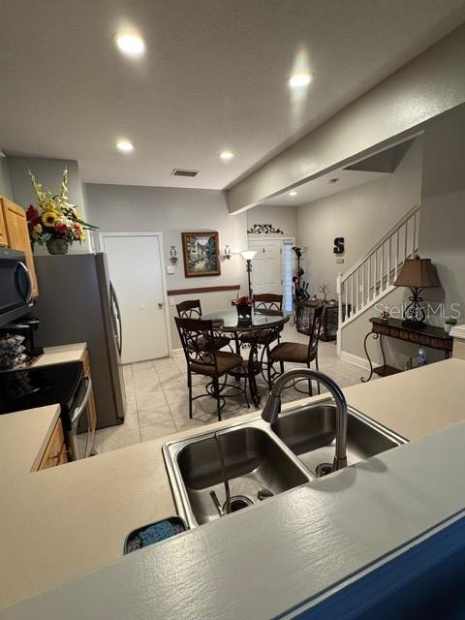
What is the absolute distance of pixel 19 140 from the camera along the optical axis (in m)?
2.76

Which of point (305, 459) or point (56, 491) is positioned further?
point (305, 459)

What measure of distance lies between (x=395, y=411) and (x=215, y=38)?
214cm

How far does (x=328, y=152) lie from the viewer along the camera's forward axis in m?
2.72

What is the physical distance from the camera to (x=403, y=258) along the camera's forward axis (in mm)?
3783

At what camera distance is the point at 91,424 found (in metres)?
2.37

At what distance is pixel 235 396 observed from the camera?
3.42 metres

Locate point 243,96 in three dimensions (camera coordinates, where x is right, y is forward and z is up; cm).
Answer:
(8, 224, 163)

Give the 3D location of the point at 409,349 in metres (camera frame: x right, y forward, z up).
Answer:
(2.07, 3.43, -0.46)

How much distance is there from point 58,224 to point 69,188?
0.94 m

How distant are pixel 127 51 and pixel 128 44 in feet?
0.21

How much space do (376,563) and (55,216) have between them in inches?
122

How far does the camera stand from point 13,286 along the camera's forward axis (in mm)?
1716

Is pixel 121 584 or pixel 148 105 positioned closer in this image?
pixel 121 584

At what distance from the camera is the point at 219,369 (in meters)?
2.93

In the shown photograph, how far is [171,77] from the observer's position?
1.97 metres

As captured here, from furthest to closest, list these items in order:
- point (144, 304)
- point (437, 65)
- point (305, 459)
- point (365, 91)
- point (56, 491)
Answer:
point (144, 304) > point (365, 91) > point (437, 65) > point (305, 459) > point (56, 491)

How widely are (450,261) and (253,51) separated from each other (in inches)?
99.3

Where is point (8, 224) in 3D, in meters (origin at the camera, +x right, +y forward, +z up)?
(-1.47, 1.93, 0.56)

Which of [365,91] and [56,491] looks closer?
[56,491]

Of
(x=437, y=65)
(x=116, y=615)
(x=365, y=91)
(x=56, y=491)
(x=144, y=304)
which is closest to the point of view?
(x=116, y=615)

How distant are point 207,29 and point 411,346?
3.45 m

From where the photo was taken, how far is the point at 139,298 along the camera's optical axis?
471 centimetres
